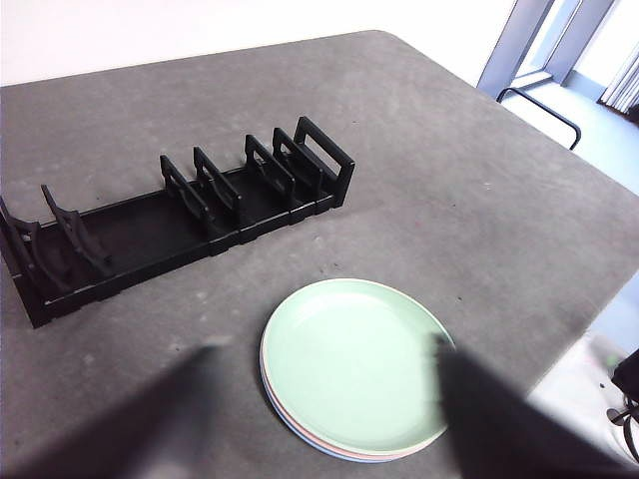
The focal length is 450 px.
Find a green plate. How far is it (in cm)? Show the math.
Pixel: (349, 343)
Endpoints: (348, 449), (361, 281)
Size in pixels = √((361 - 348)² + (449 - 281)²) = 169 px
Physical size ≈ 18.9 cm
Distance from the camera = focal length · physical size / size in pixels = 450 · 18.9 / 169 = 50.3 cm
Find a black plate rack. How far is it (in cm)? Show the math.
Pixel: (76, 259)
Endpoints: (8, 266), (330, 138)
Size in pixels = √((330 - 8)² + (266 - 138)²) = 347 px
Physical size ≈ 39.6 cm
Distance from the camera = focal length · physical size / size in pixels = 450 · 39.6 / 347 = 51.4 cm
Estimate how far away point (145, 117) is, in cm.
70.0
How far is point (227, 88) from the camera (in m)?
0.81
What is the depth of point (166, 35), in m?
0.79
